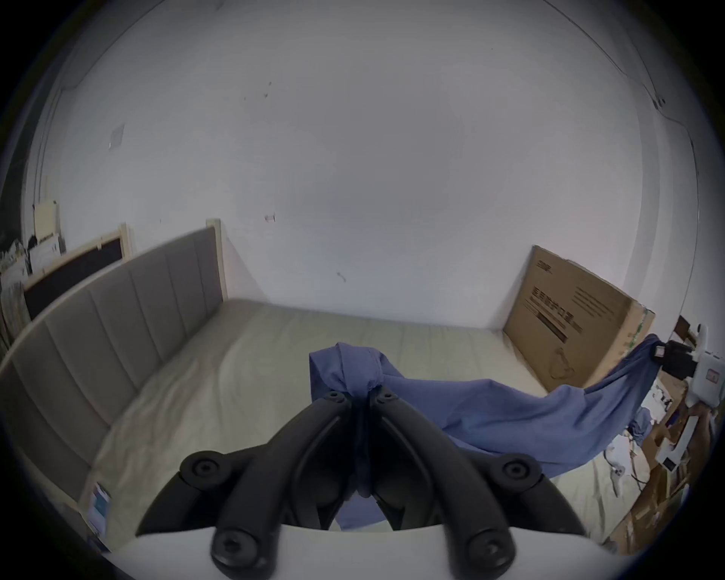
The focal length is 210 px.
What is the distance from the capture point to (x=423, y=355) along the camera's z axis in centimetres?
78.0

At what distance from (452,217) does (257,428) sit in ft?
3.253

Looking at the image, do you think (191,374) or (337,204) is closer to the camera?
(191,374)

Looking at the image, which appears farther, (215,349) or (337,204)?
(337,204)

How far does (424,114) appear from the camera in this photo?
63.6cm

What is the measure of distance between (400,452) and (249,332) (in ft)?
2.721

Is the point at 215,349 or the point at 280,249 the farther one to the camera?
the point at 280,249

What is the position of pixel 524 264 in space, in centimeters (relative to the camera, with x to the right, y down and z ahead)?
(83.5, -13.5, 90.2)

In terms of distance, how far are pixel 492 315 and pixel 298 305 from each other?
1008mm

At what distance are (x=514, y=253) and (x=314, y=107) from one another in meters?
1.103

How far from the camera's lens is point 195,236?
2.165 ft

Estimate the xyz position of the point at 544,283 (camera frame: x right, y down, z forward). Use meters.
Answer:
(0.848, -0.037, 0.772)

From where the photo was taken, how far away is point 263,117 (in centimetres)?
62.9

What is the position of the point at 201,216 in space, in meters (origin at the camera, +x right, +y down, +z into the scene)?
(-0.762, -0.354, 0.789)

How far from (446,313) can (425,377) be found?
1.420 ft

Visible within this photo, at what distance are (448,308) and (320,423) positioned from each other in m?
1.021

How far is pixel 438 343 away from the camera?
0.867 meters

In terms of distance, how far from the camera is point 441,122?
64.8 cm

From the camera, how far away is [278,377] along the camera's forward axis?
23.01 inches

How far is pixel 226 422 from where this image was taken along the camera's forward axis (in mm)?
406

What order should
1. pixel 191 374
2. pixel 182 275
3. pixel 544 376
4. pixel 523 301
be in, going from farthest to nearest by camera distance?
pixel 523 301
pixel 544 376
pixel 182 275
pixel 191 374

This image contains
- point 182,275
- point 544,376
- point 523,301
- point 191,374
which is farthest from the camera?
point 523,301

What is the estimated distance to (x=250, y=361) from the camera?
0.615 m
